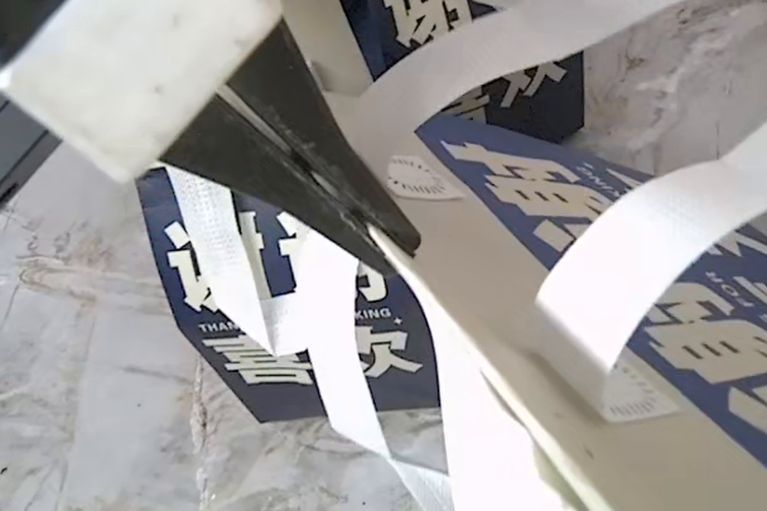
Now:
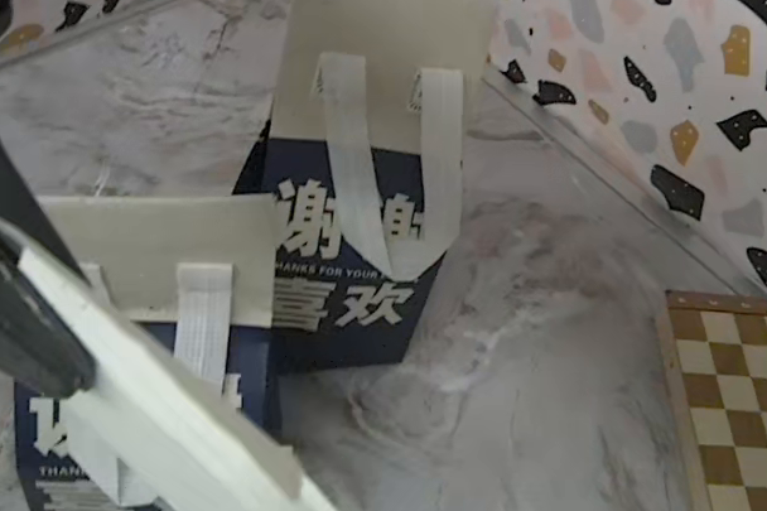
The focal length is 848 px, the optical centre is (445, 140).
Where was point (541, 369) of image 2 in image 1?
[738, 91]
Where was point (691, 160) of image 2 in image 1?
out of view
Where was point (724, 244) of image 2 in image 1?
out of view
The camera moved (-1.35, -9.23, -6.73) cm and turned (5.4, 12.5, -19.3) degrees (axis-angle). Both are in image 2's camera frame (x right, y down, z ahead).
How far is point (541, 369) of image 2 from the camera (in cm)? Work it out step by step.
Same point in image 1: (738, 91)
Lens distortion: small, but non-square pixels can throw off triangulation
Depth by eye ~ 62.2 cm
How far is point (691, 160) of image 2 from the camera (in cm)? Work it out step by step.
Same point in image 1: out of view, so can't triangulate
Depth by eye ~ 74.0 cm
